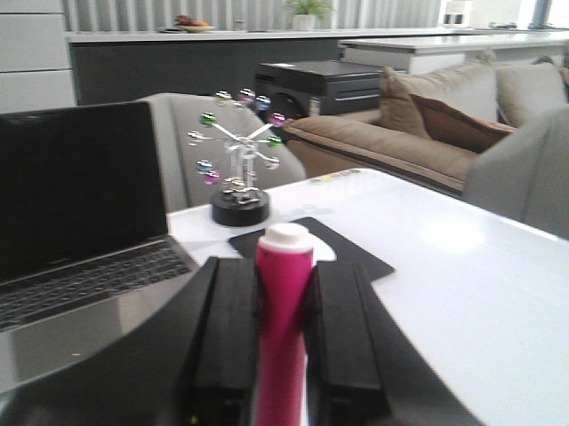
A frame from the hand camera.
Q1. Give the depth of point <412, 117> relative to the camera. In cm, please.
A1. 172.3 centimeters

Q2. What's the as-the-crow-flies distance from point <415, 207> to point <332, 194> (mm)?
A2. 157 millimeters

